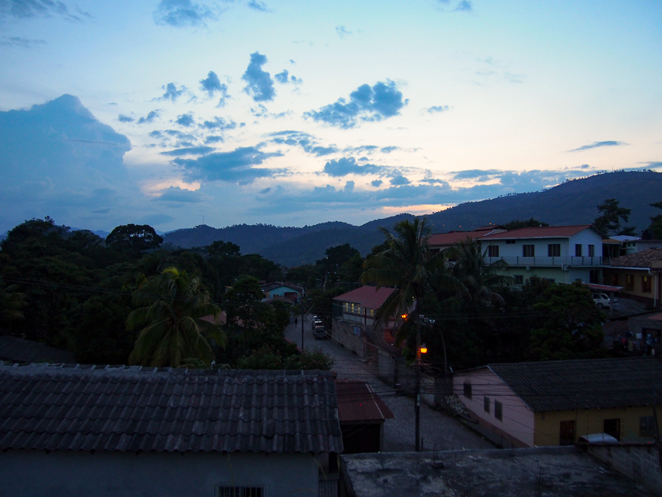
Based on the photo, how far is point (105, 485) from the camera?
5590 millimetres

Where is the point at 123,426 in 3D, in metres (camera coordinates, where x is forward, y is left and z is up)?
(5.76, 2.92, -2.50)

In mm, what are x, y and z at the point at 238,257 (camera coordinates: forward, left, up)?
(65562, 14911, -1410)

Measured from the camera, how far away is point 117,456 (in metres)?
5.61

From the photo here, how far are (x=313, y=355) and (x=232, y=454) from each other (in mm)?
12539

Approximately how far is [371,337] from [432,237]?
1631 centimetres

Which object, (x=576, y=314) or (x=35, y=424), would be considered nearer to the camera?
(x=35, y=424)

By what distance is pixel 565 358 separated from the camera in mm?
18578

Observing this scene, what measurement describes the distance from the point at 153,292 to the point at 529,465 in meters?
14.2

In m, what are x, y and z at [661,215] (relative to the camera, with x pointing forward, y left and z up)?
(50.22, -40.66, 4.07)

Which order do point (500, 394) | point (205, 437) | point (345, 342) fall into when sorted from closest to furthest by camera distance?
point (205, 437)
point (500, 394)
point (345, 342)

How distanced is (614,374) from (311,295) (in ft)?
110

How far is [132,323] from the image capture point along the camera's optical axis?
16188mm

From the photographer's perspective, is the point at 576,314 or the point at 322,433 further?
the point at 576,314

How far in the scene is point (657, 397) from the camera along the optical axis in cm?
1525

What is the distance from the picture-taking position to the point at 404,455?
21.9ft

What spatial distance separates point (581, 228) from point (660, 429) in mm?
19229

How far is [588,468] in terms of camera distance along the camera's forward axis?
6.19m

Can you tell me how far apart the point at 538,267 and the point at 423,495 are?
102 feet

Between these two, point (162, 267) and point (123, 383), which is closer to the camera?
point (123, 383)

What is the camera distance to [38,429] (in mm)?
5641

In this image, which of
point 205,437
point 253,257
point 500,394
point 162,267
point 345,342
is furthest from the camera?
point 253,257

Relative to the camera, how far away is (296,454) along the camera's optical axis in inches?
221
